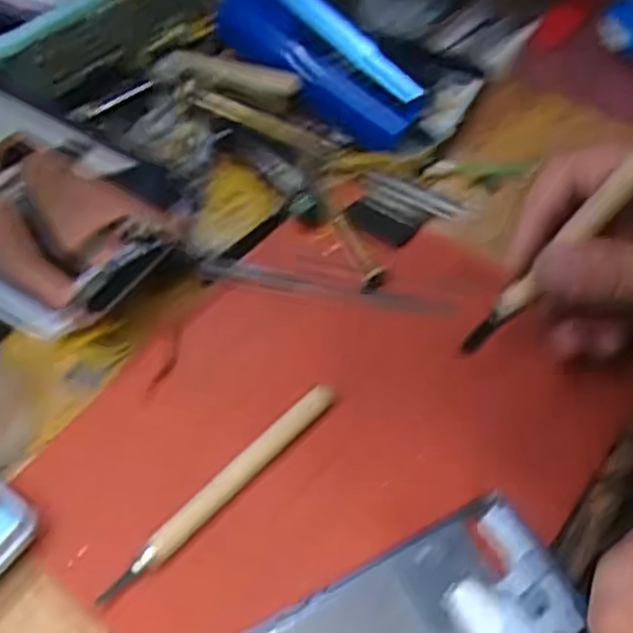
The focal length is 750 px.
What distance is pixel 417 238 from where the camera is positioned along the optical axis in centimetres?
38.8

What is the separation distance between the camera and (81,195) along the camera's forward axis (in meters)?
0.356

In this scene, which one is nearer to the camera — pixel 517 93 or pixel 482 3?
pixel 517 93

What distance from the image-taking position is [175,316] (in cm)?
36.9

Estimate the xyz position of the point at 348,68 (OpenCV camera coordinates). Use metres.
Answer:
(0.017, -0.133, 0.400)

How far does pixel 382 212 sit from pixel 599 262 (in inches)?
5.85

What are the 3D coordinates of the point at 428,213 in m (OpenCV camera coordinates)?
(0.059, -0.055, 0.393)

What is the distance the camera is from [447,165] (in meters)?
0.415

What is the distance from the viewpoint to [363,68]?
0.413m

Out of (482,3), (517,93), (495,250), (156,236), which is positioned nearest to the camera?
(156,236)

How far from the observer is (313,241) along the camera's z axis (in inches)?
15.33

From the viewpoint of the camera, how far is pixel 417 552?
296mm

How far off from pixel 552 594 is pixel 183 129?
0.310 metres

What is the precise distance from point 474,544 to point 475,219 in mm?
178

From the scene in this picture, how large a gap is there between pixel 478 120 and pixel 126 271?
0.734 ft

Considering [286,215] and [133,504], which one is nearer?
[133,504]

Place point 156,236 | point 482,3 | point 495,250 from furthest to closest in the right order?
point 482,3 → point 495,250 → point 156,236

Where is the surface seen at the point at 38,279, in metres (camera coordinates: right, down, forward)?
(-0.126, -0.017, 0.337)

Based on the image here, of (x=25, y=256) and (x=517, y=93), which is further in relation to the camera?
(x=517, y=93)

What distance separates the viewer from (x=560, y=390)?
0.348 metres

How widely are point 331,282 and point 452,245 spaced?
0.225 ft

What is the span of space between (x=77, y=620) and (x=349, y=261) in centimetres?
20.5

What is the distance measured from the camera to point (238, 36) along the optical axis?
40.9 cm
